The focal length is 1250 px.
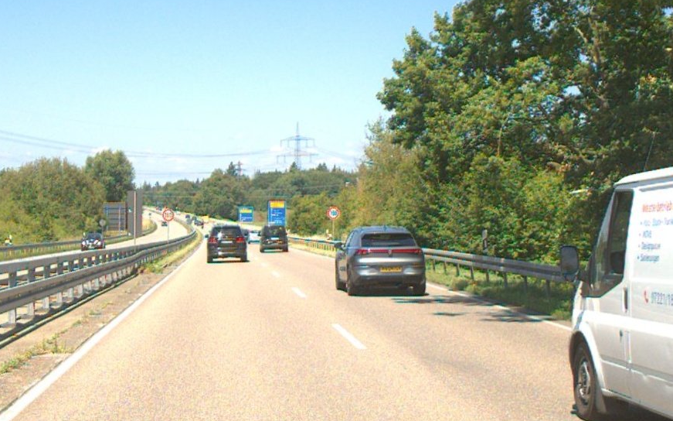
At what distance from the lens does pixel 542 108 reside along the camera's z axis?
55.2 meters

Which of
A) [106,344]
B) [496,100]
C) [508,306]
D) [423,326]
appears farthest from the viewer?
[496,100]

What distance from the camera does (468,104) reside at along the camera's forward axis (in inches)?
1883

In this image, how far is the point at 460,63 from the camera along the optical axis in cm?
5468

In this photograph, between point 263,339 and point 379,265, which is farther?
point 379,265

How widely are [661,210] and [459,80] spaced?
45.7 metres

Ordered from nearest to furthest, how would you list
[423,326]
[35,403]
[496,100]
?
[35,403] < [423,326] < [496,100]

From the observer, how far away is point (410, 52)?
56423 mm

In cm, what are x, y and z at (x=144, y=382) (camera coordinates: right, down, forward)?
(-193, 165, 1246)

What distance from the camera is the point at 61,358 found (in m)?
14.8

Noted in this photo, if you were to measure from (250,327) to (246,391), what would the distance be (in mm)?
7452

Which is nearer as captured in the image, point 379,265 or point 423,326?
point 423,326

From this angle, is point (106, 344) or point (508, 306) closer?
point (106, 344)

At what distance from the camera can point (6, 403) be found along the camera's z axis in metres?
10.8

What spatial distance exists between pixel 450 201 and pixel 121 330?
32086 millimetres

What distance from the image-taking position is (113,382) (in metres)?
12.4

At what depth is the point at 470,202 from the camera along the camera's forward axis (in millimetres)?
51447

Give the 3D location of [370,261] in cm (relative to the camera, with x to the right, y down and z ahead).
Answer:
(73, 105, 2748)

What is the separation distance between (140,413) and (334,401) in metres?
1.84

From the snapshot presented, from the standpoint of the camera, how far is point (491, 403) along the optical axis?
11172 mm

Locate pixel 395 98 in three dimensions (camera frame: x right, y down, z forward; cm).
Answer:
(259, -476, 5597)

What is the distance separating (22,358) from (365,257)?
554 inches

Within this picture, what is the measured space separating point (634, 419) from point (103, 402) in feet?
15.2
